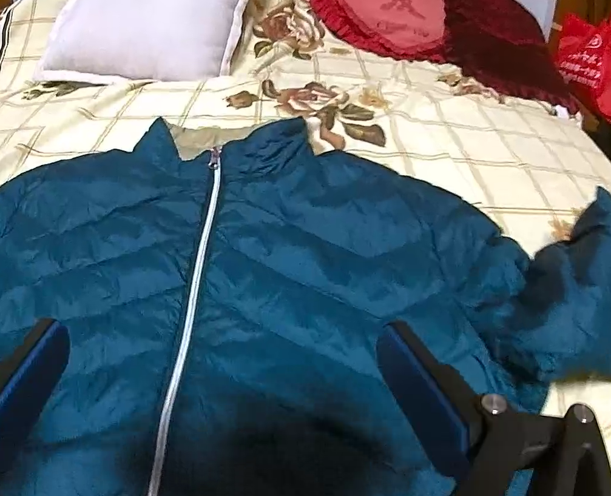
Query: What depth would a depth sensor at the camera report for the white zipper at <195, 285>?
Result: 28.5 centimeters
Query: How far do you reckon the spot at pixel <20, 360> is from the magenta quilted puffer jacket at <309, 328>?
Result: I can't find the magenta quilted puffer jacket in this picture.
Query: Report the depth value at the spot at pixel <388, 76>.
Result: 72.8 centimeters
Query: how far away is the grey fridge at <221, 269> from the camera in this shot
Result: I don't see any grey fridge in this image.
